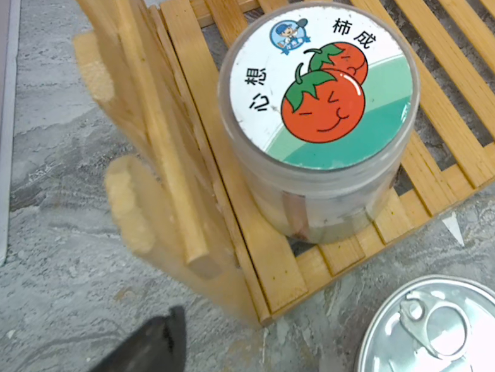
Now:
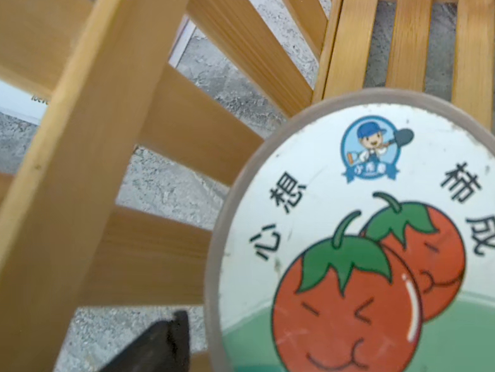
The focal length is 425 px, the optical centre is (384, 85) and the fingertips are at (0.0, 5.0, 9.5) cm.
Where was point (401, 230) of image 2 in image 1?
[328, 59]
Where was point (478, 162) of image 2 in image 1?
[344, 15]
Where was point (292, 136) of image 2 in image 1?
[239, 52]
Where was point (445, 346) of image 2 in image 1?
[374, 87]
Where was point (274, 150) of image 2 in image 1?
[233, 62]
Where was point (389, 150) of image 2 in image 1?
[299, 31]
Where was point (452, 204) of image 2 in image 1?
[344, 36]
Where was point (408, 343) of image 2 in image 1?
[359, 96]
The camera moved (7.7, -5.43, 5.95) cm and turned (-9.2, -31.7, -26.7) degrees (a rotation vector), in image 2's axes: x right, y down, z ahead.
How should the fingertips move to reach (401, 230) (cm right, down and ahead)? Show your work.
Same point in image 1: (328, 59)
Lens distortion: small
Without the rotation = (328, 59) rotated by (9.2, 31.7, 26.7) degrees = (607, 18)
Parallax in y = 18 − 230 = -212 px
Pixels from centre = 18 − 85 = -67 px
Depth = (focal length × move down − pixels from centre × move ahead) ÷ parallax = (425 × (-5.43) − (-67) × 5.95) ÷ (-212) = (-2307.75 − (-398.65)) ÷ (-212) = -1909.1 ÷ (-212) = 9.0 cm
Right of the camera ≈ 0.4 cm
Down from the camera ≈ 2.9 cm
Offset = (right, down, depth) − fingertips = (0.4, 2.9, 9.0) − (0.0, 5.0, 9.5) = (0.4, -2.1, -0.5) cm
Between the fingers? no
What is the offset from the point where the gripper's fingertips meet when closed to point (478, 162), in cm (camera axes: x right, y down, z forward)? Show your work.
Same point in image 1: (344, 15)
Lens distortion: small
Without the rotation = (344, 15) rotated by (9.2, 31.7, 26.7) degrees = (653, -22)
Parallax in y = -22 − 162 = -184 px
Pixels from centre = -22 − 85 = -107 px
Depth = (focal length × move down − pixels from centre × move ahead) ÷ parallax = (425 × (-5.43) − (-107) × 5.95) ÷ (-184) = (-2307.75 − (-636.65)) ÷ (-184) = -1671.1 ÷ (-184) = 9.1 cm
Right of the camera = (x − centre x) × depth ÷ focal length = (478 − 384) × 9.1 ÷ 425 = 2.0 cm
Down from the camera = (y − centre y) × depth ÷ focal length = (162 − 85) × 9.1 ÷ 425 = 1.6 cm
Offset = (right, down, depth) − fingertips = (2.0, 1.6, 9.1) − (0.0, 5.0, 9.5) = (2.0, -3.4, -0.4) cm
Between the fingers? no
